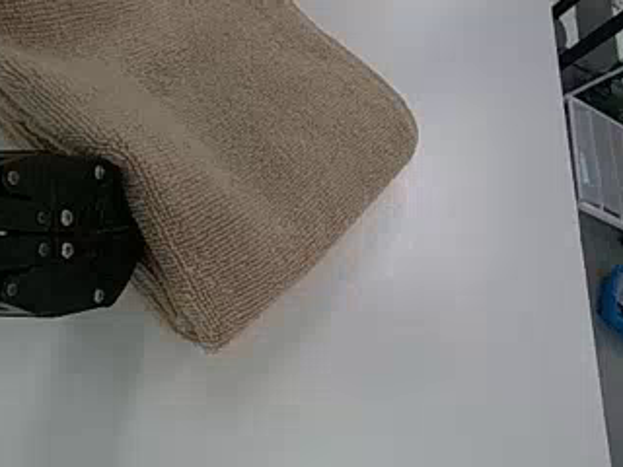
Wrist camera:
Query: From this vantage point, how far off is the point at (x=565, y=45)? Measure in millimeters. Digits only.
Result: 2062
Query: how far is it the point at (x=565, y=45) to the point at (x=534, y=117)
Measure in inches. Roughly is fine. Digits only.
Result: 84
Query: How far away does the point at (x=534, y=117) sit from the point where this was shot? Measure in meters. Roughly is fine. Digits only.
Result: 0.36
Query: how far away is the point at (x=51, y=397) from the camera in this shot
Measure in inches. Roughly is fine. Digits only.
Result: 6
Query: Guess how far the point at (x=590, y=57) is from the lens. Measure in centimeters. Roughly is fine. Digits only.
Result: 211
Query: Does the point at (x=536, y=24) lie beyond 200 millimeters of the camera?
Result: yes
